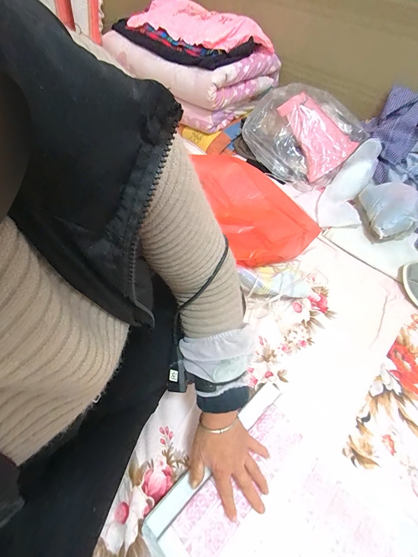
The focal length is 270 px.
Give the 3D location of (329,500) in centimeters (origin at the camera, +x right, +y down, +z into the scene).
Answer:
(18.9, 35.0, 46.7)

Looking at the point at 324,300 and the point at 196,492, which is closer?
the point at 196,492

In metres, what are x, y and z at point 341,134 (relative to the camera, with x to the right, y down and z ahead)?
(0.479, -0.534, 0.990)

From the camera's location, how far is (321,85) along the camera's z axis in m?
1.131

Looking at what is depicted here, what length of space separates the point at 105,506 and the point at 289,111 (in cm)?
120.2

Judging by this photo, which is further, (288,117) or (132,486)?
(288,117)

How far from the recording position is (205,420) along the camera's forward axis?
1.330 ft

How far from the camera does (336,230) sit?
0.883 meters

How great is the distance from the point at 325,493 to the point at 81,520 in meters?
0.372

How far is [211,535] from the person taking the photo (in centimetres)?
41.9

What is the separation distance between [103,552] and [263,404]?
33.0 cm

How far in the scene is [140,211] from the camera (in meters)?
0.152

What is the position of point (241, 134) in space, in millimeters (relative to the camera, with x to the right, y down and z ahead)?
(128, -589, 1068)

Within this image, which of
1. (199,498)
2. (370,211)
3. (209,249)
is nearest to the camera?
(209,249)

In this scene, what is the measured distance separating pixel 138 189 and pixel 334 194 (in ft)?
3.201

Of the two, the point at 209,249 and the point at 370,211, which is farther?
the point at 370,211

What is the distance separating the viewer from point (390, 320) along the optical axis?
0.721 meters

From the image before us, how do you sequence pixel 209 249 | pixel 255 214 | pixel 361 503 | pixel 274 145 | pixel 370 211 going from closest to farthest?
1. pixel 209 249
2. pixel 361 503
3. pixel 255 214
4. pixel 370 211
5. pixel 274 145

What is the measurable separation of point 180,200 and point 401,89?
3.684 ft

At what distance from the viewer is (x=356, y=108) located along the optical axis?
1.123 m

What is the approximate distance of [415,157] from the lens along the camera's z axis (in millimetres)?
945

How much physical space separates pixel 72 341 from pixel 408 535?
1.982 feet

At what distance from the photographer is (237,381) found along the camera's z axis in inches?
15.16
